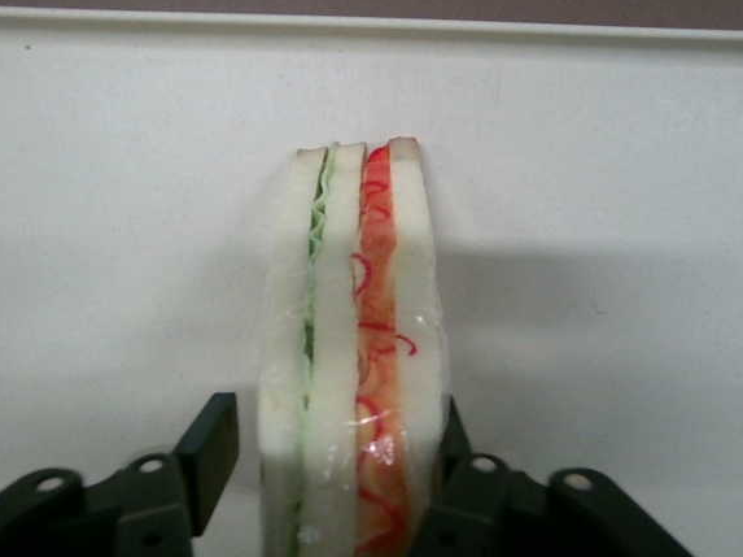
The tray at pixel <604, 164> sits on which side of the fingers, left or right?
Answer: Easy: right.
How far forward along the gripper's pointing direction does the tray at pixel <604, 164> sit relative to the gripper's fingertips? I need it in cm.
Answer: About 4.7 centimeters, forward only.
